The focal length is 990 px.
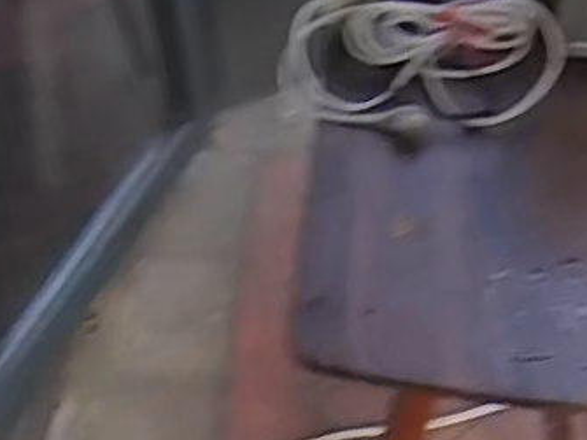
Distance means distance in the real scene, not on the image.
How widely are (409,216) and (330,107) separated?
192mm

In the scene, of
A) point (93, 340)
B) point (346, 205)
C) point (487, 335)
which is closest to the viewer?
point (487, 335)

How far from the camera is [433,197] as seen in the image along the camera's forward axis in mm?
1031

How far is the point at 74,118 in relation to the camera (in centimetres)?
192.2

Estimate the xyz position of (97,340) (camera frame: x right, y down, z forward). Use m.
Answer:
(-0.354, 0.218, 1.791)

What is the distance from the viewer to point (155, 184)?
1.873 meters

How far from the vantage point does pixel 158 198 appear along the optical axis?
1.877 metres

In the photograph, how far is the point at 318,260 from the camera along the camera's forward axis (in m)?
1.016

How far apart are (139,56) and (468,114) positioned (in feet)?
3.721

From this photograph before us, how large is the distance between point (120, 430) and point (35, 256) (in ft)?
1.412

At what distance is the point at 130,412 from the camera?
1721 mm

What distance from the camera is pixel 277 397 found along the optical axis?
1.732 m

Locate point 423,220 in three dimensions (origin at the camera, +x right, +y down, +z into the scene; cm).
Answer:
(13.3, 0.0, 101.4)

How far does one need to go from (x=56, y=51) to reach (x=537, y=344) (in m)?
1.261

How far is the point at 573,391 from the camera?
888 millimetres

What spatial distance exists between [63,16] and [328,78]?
0.864m

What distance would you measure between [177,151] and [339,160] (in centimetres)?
86.1

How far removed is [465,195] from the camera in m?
1.026

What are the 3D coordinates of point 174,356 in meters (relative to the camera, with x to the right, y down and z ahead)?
(-0.217, 0.248, 1.804)

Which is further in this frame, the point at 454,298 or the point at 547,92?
the point at 547,92

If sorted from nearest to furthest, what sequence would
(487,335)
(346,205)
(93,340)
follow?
1. (487,335)
2. (346,205)
3. (93,340)

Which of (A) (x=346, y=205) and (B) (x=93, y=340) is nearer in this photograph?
(A) (x=346, y=205)
